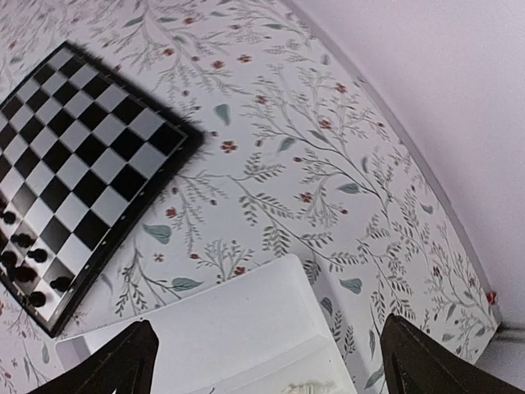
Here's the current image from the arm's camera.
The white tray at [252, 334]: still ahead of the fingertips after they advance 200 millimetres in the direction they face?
no

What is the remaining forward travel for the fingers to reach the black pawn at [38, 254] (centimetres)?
11.7 centimetres

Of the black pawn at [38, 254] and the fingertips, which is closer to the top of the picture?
the black pawn at [38, 254]

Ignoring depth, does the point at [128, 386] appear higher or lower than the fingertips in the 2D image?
lower

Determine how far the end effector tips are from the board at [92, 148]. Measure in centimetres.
28.2 centimetres

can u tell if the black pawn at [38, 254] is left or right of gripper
left

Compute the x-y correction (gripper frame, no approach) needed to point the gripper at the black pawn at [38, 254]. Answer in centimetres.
left by 23.9 centimetres, down by 6.6 centimetres

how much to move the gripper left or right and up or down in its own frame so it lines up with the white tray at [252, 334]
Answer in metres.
left by 0.013 metres, down by 0.158 metres

